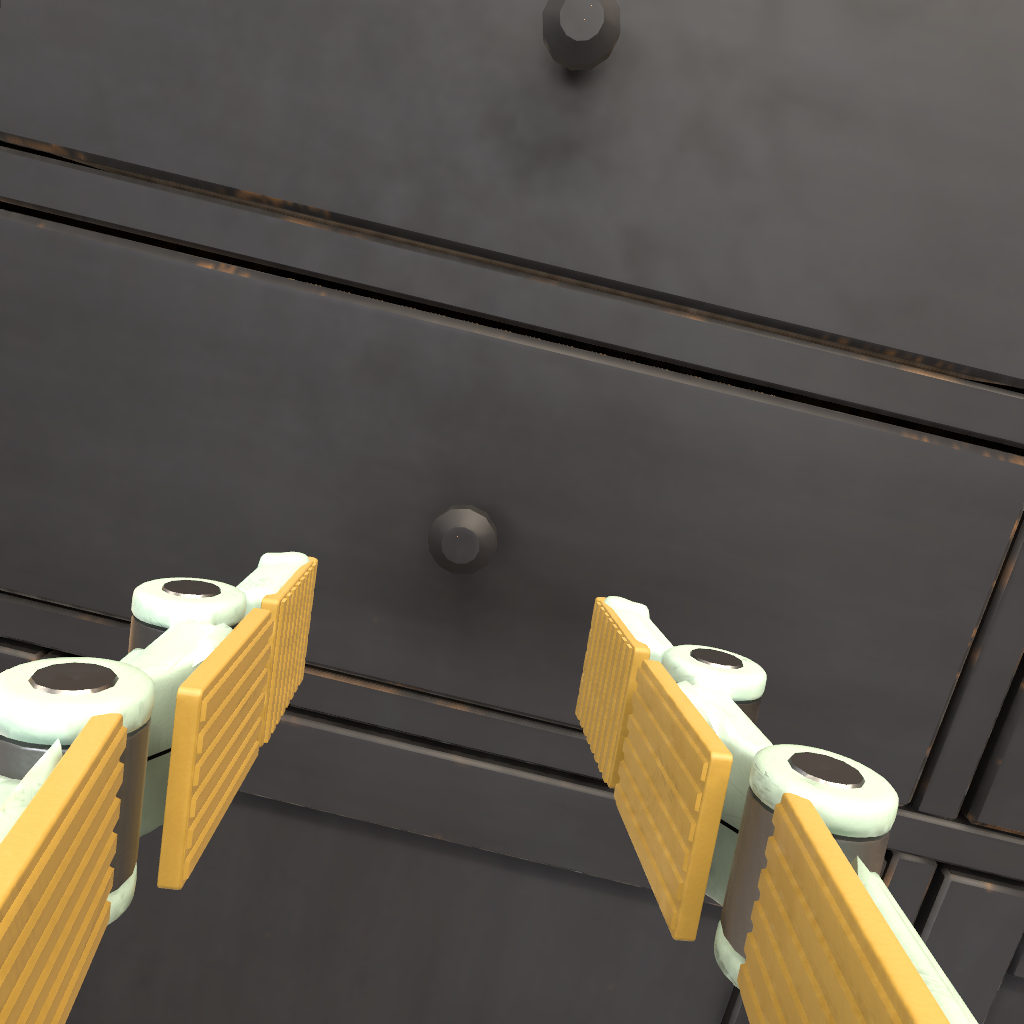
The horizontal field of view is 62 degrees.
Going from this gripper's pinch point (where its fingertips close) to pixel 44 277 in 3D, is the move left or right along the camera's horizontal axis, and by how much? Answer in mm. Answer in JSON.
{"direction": "left", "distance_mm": 167}

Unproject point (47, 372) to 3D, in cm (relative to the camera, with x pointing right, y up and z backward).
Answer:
(-18.5, 5.5, -34.0)

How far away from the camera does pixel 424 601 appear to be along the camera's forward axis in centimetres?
35.4

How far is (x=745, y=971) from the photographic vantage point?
0.12 meters

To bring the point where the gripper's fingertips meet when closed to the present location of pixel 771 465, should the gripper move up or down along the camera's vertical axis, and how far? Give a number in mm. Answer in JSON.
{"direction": "up", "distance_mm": 54}

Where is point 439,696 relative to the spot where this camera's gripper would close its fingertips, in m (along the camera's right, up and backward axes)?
(-0.017, -0.044, -0.174)

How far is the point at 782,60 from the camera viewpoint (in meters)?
0.30

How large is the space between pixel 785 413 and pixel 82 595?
297 mm

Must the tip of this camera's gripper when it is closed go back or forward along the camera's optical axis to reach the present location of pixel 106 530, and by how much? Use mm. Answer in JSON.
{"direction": "forward", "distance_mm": 158}

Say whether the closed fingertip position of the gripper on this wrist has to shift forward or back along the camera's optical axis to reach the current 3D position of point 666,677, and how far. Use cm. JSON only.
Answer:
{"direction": "back", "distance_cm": 3.3}

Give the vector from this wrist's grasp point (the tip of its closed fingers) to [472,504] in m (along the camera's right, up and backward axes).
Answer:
(-0.002, 0.039, -0.147)

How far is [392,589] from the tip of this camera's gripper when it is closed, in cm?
16.1

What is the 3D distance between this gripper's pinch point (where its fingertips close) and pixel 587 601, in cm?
16.1

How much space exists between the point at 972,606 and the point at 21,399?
0.39 meters

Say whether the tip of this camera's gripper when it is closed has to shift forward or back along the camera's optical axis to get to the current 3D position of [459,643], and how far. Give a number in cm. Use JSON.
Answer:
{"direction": "forward", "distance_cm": 16.1}

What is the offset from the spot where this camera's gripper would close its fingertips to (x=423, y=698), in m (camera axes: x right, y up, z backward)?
(-0.024, -0.044, -0.171)

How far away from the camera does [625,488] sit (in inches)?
13.35

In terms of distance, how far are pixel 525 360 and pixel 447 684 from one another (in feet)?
0.46

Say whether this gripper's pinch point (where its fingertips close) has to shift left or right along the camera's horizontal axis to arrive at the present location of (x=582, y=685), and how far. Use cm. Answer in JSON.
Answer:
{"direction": "right", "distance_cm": 3.2}

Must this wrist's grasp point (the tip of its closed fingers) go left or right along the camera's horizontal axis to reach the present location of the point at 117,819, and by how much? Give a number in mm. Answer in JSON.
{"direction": "left", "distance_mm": 38}
